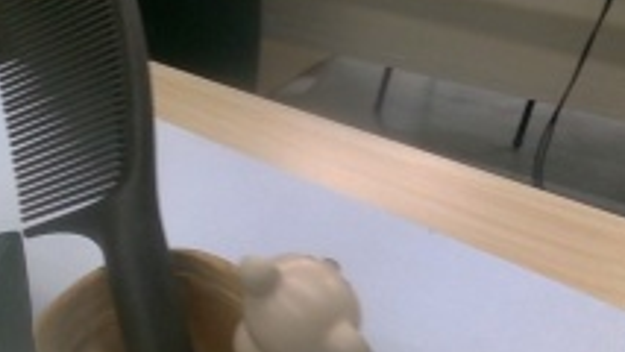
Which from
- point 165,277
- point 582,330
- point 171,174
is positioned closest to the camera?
point 165,277

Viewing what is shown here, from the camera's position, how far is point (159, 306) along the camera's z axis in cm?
16.8

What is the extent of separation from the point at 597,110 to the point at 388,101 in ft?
2.576

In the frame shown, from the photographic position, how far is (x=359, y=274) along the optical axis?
294 millimetres

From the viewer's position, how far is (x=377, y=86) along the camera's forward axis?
85.16 inches

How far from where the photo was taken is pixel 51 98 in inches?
7.32

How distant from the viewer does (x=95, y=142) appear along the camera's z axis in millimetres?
179

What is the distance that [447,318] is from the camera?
270mm

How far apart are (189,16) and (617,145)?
4.008 ft

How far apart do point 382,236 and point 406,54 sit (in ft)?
4.426

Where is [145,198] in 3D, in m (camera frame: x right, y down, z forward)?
(-0.047, 0.006, 0.175)

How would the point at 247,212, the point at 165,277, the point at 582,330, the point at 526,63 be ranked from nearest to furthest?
the point at 165,277 < the point at 582,330 < the point at 247,212 < the point at 526,63

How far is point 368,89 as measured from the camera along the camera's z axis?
2152 millimetres

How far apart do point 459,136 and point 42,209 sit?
1.756 metres

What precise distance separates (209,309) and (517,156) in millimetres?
1675

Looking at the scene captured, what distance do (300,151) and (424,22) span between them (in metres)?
1.187

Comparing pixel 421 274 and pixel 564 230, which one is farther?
pixel 564 230

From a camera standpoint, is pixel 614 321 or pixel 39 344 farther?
pixel 614 321

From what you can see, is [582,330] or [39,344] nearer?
[39,344]

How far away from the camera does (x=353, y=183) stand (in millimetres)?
404

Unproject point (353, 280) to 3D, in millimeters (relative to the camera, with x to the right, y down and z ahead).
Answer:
(18, 48, 290)

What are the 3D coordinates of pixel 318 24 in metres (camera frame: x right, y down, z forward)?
(0.013, -0.403, 1.740)

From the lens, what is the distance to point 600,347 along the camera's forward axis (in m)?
0.257
